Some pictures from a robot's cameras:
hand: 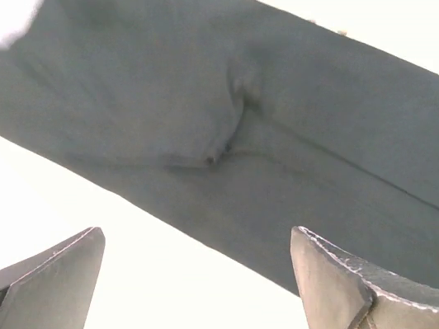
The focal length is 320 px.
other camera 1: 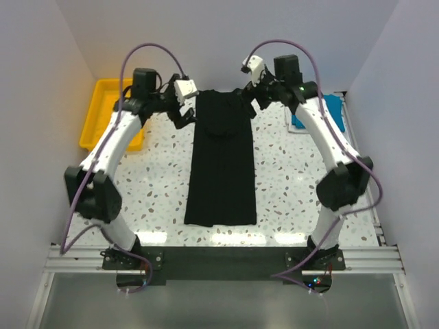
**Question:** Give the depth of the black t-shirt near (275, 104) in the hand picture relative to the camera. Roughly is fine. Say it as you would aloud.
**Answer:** Thirty-two centimetres.

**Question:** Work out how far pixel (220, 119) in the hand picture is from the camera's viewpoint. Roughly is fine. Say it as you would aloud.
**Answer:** Thirty-two centimetres.

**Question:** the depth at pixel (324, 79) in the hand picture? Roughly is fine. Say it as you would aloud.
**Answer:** Thirty-three centimetres.

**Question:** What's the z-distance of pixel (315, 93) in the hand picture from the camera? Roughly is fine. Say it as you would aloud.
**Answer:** Thirty-three centimetres.

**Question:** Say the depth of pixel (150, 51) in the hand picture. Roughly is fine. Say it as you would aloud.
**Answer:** Thirty-four centimetres.

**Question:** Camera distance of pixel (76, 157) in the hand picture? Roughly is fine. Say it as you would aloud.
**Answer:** Thirty-two centimetres.

